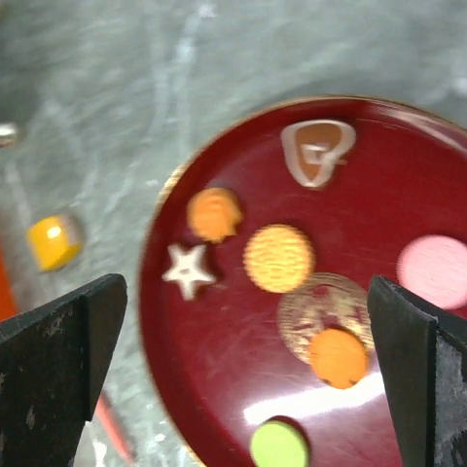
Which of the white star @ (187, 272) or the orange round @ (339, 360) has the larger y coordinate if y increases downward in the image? the orange round
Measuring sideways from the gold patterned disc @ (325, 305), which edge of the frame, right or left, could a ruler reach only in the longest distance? left
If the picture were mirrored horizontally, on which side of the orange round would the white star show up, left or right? right
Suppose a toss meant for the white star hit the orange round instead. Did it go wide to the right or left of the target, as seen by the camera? right
